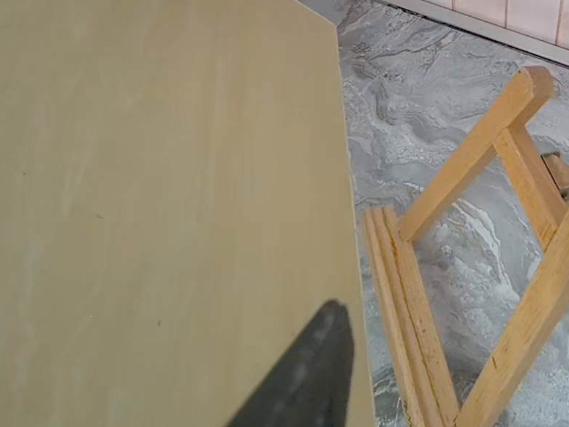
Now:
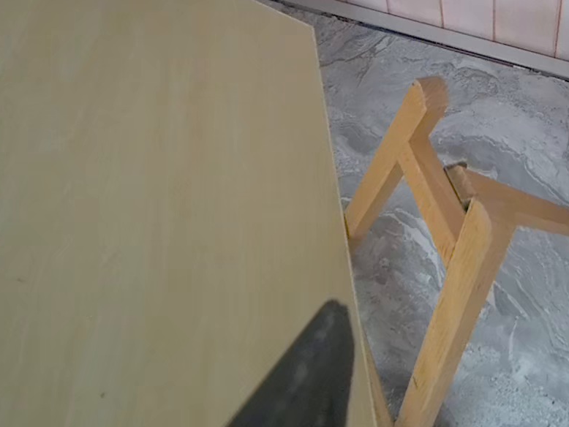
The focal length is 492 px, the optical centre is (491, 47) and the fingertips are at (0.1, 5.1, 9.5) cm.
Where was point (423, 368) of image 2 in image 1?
[505, 348]
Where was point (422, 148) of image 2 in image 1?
[520, 134]
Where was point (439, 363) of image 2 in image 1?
[525, 344]
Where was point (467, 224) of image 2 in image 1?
out of view
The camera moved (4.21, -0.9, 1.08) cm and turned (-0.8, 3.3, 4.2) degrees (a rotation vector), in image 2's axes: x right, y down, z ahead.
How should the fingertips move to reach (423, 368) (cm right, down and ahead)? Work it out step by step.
Match in image 1: (505, 348)
Lens distortion: small
Corrected for the turn = (505, 348) rotated by (0.8, -3.3, -4.2) degrees = (498, 337)
Parallax in x = 498 − 423 = 75 px
Pixels from centre = 498 − 491 = 7 px
Depth = (focal length × move right − pixels from centre × move ahead) ÷ parallax = (492 × 4.21 − 7 × 1.08) ÷ 75 = (2071.32 − 7.56) ÷ 75 = 2063.76 ÷ 75 = 27.5 cm
Right of the camera ≈ -3.8 cm
Down from the camera ≈ 16.8 cm
Offset = (right, down, depth) − fingertips = (-3.8, 16.8, 27.5) − (0.1, 5.1, 9.5) = (-3.9, 11.7, 18.0) cm
Between the fingers? no
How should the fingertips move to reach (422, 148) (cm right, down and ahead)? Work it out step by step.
Match in image 1: (520, 134)
Lens distortion: small
Corrected for the turn = (520, 134) rotated by (0.8, -3.3, -4.2) degrees = (498, 125)
Parallax in x = 498 − 422 = 76 px
Pixels from centre = 498 − 491 = 7 px
Depth = (focal length × move right − pixels from centre × move ahead) ÷ parallax = (492 × 4.21 − 7 × 1.08) ÷ 76 = (2071.32 − 7.56) ÷ 76 = 2063.76 ÷ 76 = 27.2 cm
Right of the camera ≈ -3.8 cm
Down from the camera ≈ 5.2 cm
Offset = (right, down, depth) − fingertips = (-3.8, 5.2, 27.2) − (0.1, 5.1, 9.5) = (-3.9, 0.1, 17.7) cm
Between the fingers? no
